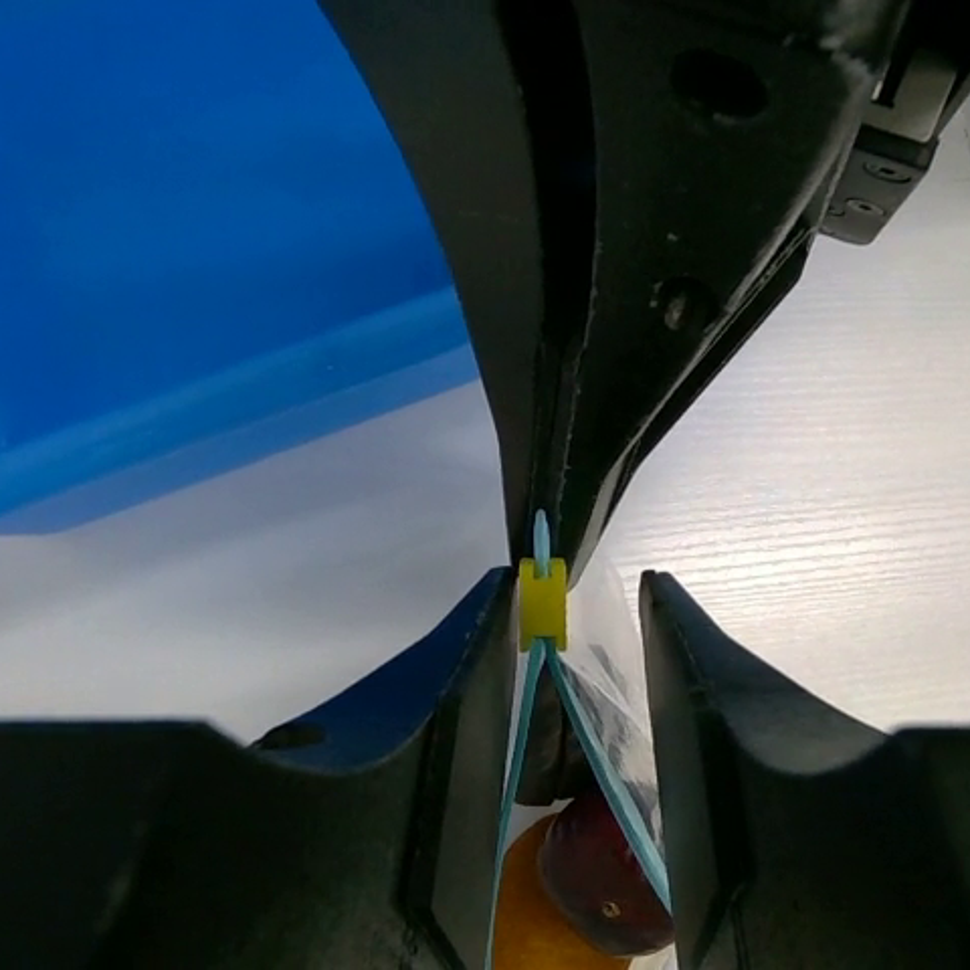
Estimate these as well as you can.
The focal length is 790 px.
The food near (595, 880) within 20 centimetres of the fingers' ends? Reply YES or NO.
YES.
